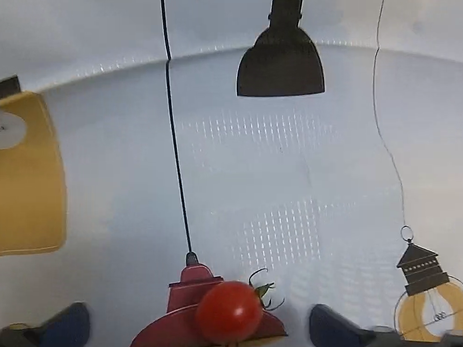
Input: How wide does the hand have to open to take the red cherry tomato? Round it. Answer in a sentence.
Output: Measured across, the red cherry tomato comes to 3 cm.
Input: What is the direct line distance between the white printed cloth at (256, 173) and the red cherry tomato at (229, 312)? Round it. Answer in a sentence.
Output: In the real scene, the white printed cloth and the red cherry tomato are separated by 8 cm, point to point.
Input: Find the distance between the white printed cloth and the camera. Round it. Answer in a sentence.
Output: The z-distance from the camera to the white printed cloth is 20 cm.
